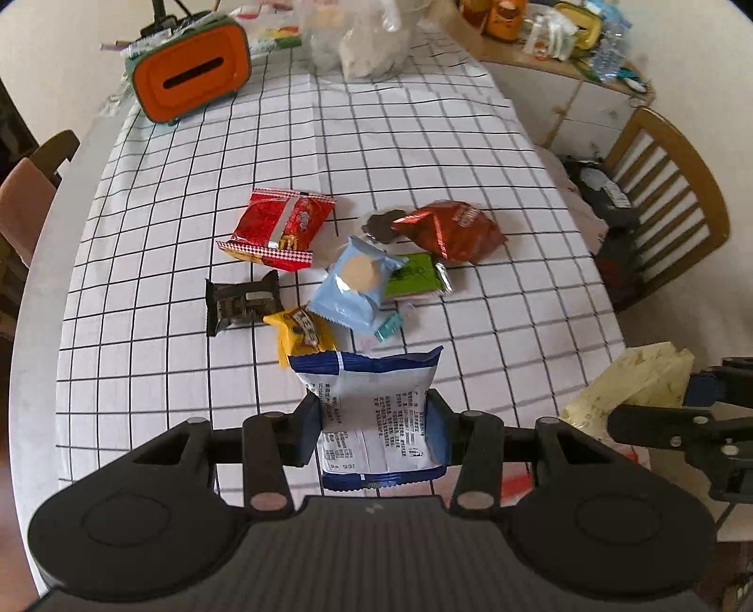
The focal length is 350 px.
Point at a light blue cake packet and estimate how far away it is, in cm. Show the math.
Position in the image: (348, 298)
Edges: (338, 323), (374, 246)
Size in the image = √((374 − 338)² + (323 − 246)²) = 85 px
Real size ≈ 7.8 cm
Distance = focal length × real size ÷ size in the image = 350 × 7.8 ÷ 85 = 32.1 cm
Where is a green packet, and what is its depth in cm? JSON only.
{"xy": [422, 277], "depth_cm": 34.3}
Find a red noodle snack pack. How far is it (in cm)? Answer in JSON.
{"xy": [278, 226], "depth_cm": 33.8}
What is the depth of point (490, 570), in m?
0.041
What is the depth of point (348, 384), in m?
0.140
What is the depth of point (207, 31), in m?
0.345
